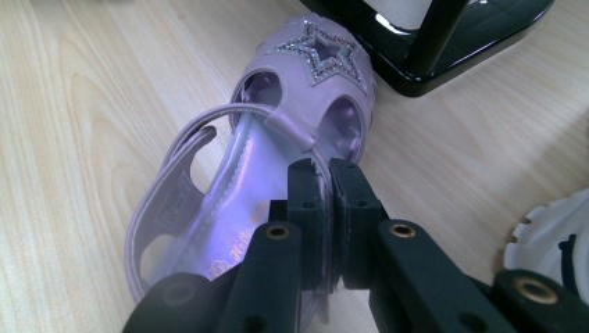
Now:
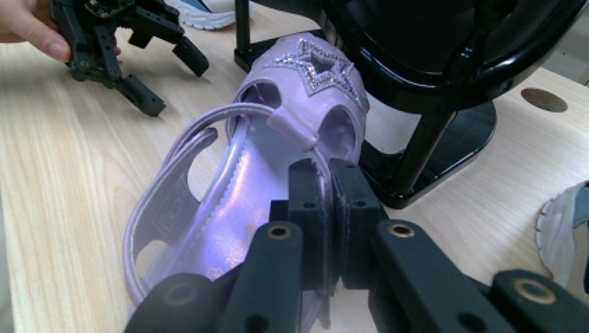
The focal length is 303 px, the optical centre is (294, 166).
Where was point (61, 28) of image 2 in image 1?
out of view
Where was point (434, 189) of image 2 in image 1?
[461, 74]
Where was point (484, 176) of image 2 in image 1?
[529, 60]
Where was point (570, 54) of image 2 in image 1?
out of view
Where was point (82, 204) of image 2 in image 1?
[35, 92]
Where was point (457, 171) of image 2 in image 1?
[495, 53]
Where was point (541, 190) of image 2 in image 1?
out of view
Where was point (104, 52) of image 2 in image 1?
out of view
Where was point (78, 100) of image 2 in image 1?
out of view
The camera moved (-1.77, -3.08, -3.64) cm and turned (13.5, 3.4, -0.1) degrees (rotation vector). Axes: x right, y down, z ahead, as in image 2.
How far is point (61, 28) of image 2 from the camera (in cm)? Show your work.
Match in image 1: out of view, so can't triangulate
Depth by eye ≈ 24.8 cm
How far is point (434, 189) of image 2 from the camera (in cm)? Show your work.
Match in image 1: (461, 74)
Lens distortion: small
With the camera's turn undone = (461, 74) rotated by (-13.5, -3.4, 0.1) degrees = (432, 150)
Disparity in y = 150 − 189 = -39 px
Pixels from centre = 150 − 166 = -16 px
Depth = (focal length × move down − pixels from centre × move ahead) / disparity = (303 × (-3.08) − (-16) × (-3.64)) / (-39) = (-933.24 − 58.24) / (-39) = -991.48 / (-39) = 25.4 cm
